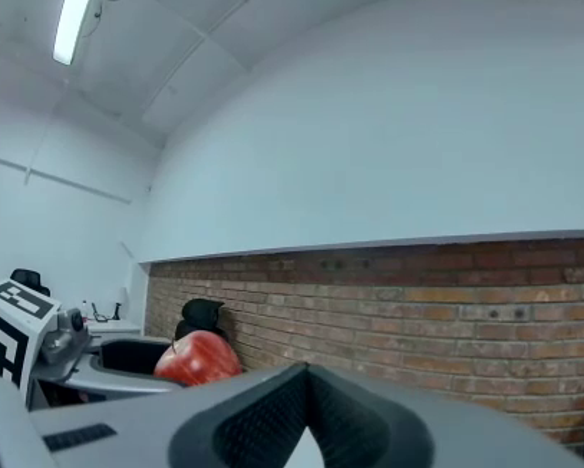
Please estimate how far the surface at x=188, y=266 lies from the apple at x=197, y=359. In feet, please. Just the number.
5.5

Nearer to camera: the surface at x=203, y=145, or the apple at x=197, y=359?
apple at x=197, y=359

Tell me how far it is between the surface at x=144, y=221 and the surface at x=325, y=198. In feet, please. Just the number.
7.7

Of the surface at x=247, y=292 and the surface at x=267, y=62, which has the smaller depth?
surface at x=247, y=292

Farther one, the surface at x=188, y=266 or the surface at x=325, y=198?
surface at x=188, y=266

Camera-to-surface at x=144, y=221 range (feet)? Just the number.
7.5

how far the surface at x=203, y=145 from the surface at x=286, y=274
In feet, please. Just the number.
4.3

